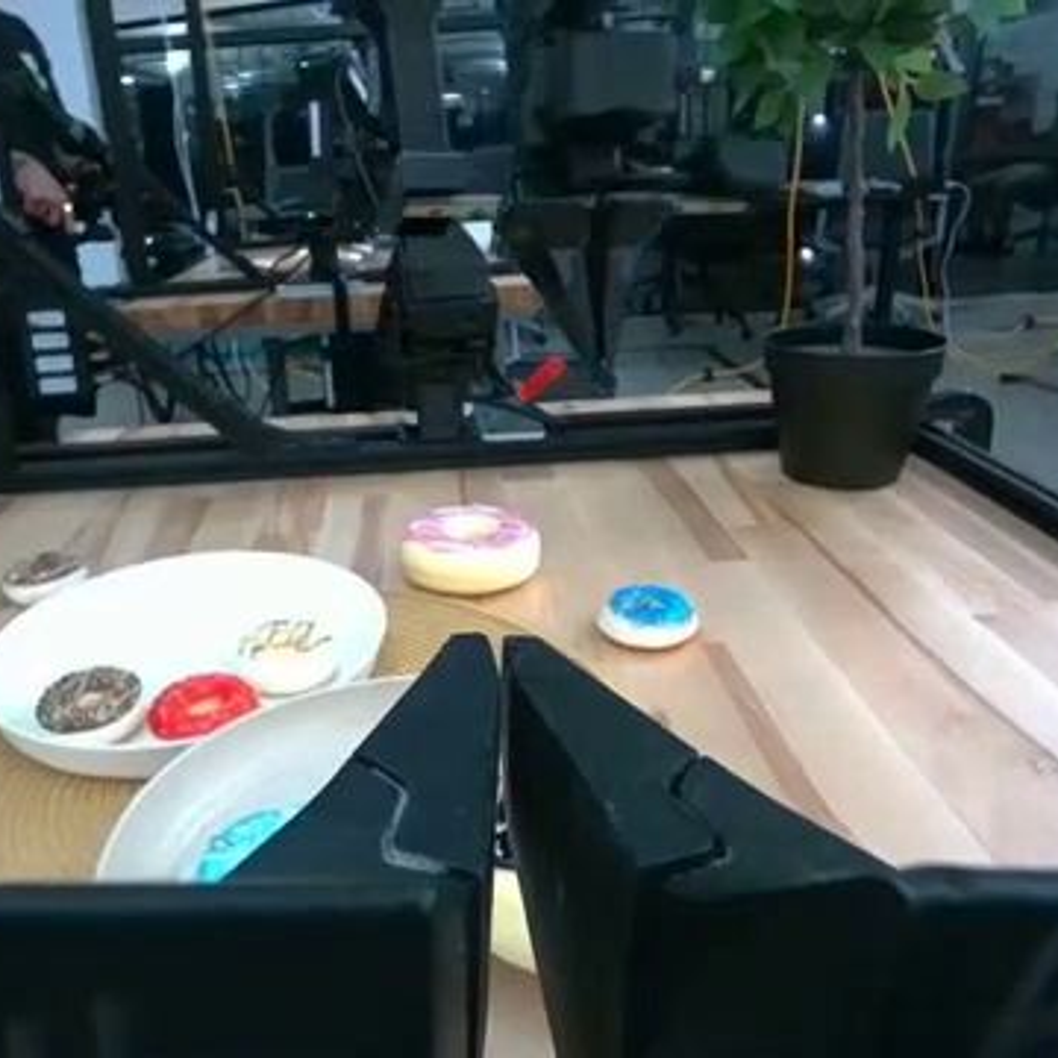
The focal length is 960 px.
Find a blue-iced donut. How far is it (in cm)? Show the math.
Location: (650, 621)
Edge pixels: (598, 617), (697, 617)
Size in pixels = 697 - 598 = 99 px
Actual size: about 4.9 cm
Distance from the camera = focal length * actual size / size in pixels = 960 * 4.9 / 99 = 47.5 cm
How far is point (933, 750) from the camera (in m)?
0.38
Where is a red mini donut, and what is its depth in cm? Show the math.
Location: (207, 700)
Edge pixels: (150, 729), (245, 681)
Size in pixels = sqrt((245 - 150)^2 + (729 - 681)^2) = 106 px
Actual size: about 4.4 cm
Distance from the camera = focal length * actual size / size in pixels = 960 * 4.4 / 106 = 39.8 cm
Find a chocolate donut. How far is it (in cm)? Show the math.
Location: (89, 700)
Edge pixels: (39, 700), (136, 700)
Size in pixels = 136 - 39 = 97 px
Actual size: about 4.5 cm
Distance from the camera = focal length * actual size / size in pixels = 960 * 4.5 / 97 = 44.5 cm
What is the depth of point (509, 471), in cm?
75.3
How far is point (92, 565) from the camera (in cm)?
61.6
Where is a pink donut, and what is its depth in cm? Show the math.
Location: (474, 527)
Edge pixels: (409, 527), (530, 527)
Size in pixels = 530 - 409 = 121 px
Actual size: about 7.1 cm
Distance from the camera = focal length * actual size / size in pixels = 960 * 7.1 / 121 = 56.3 cm
